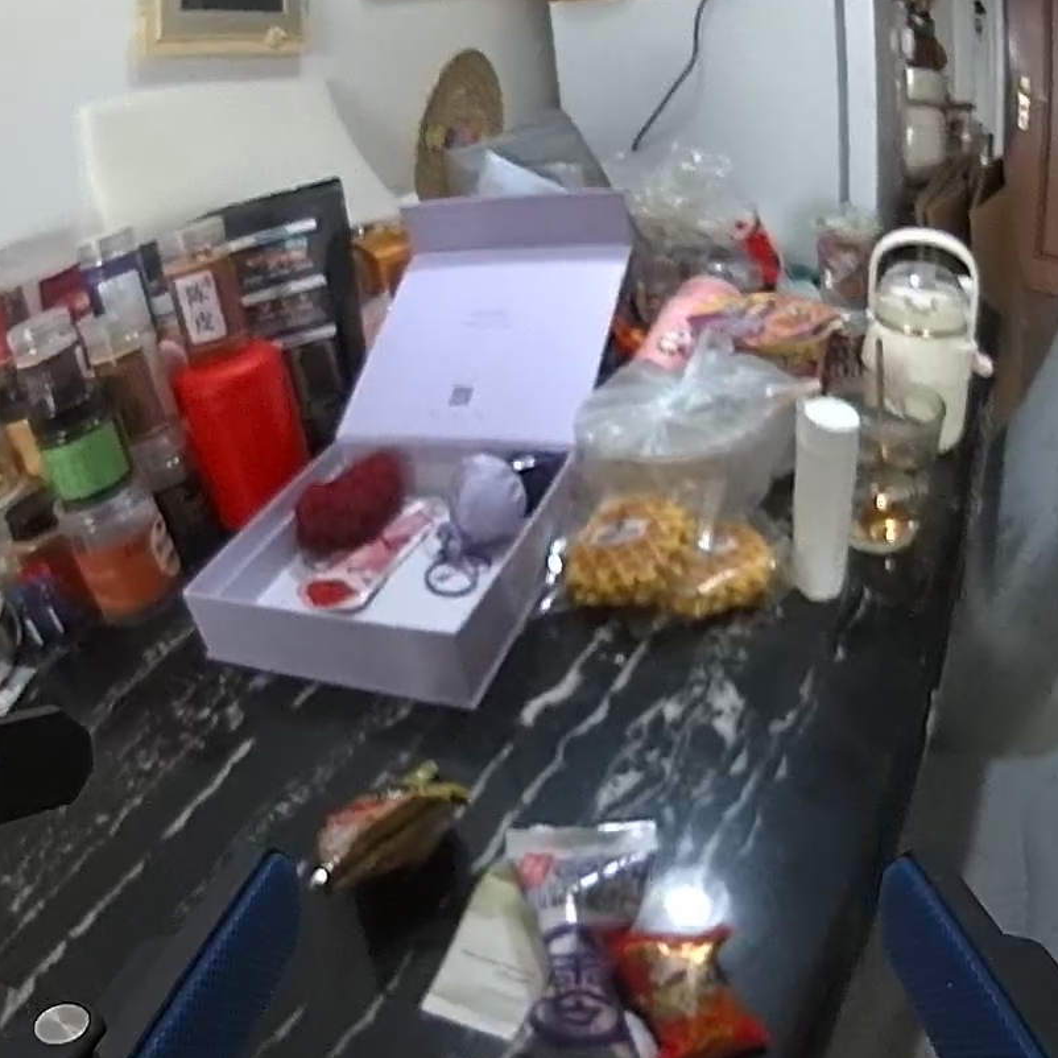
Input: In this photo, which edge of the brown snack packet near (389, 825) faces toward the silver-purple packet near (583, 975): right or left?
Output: right
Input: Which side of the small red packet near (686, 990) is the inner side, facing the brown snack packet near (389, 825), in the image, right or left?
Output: left
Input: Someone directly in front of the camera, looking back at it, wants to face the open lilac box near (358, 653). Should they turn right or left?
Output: right
